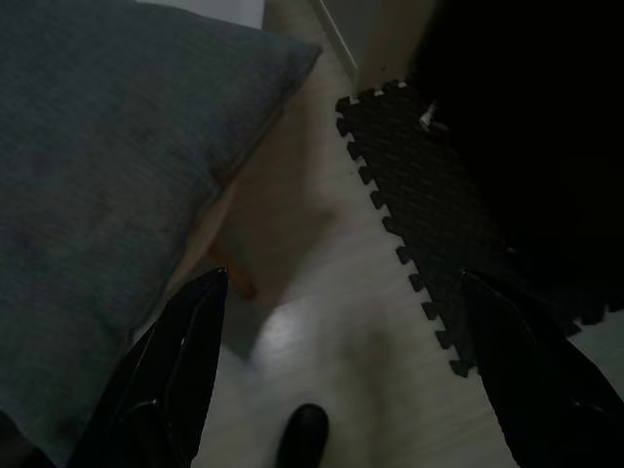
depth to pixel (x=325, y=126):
30.7 inches
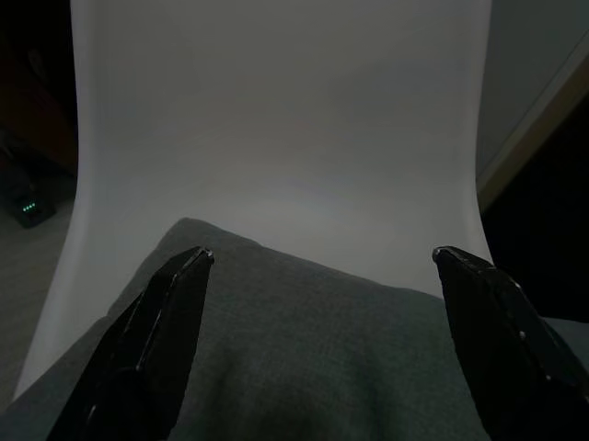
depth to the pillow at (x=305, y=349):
10.1 inches
